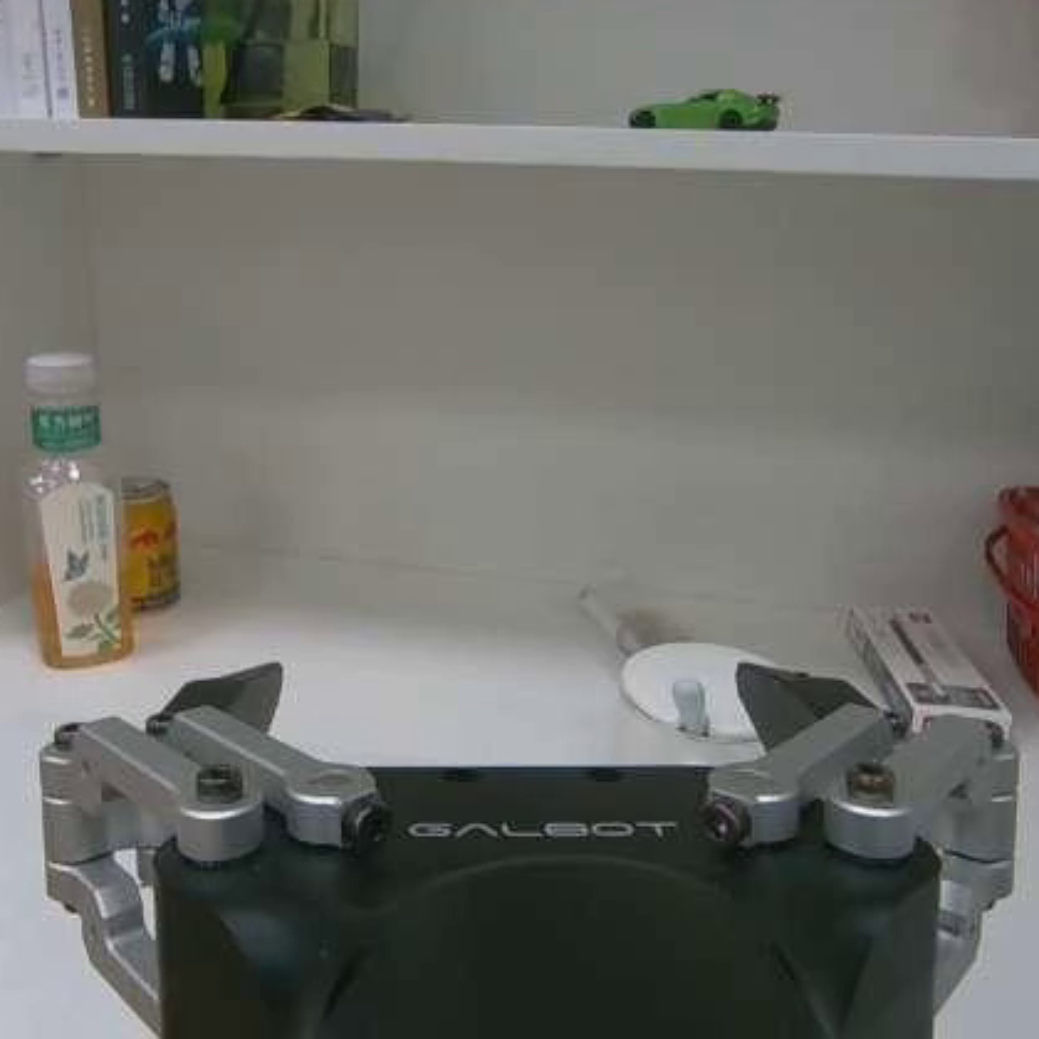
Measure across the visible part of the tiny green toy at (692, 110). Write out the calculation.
Actual size ~ 7.7 cm
Edge pixels: (637, 110), (780, 110)
Size in pixels = 780 - 637 = 143 px
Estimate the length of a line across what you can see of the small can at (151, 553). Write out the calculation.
Actual size ~ 9.6 cm
Edge pixels: (148, 477), (154, 606)
Size in pixels = sqrt((154 - 148)**2 + (606 - 477)**2) = 129 px
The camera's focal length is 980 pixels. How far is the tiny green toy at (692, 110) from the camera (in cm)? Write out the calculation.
Depth = focal length * actual size / size in pixels = 980 * 7.7 / 143 = 52.8 cm
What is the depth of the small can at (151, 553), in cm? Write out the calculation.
Depth = focal length * actual size / size in pixels = 980 * 9.6 / 129 = 72.9 cm
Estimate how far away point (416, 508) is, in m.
0.807
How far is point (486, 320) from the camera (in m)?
0.752
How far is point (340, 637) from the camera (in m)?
0.699
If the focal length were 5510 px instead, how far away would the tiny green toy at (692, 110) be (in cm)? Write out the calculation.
Depth = focal length * actual size / size in pixels = 5510 * 7.7 / 143 = 296.7 cm
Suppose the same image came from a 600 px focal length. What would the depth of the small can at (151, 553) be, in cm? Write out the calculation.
Depth = focal length * actual size / size in pixels = 600 * 9.6 / 129 = 44.7 cm
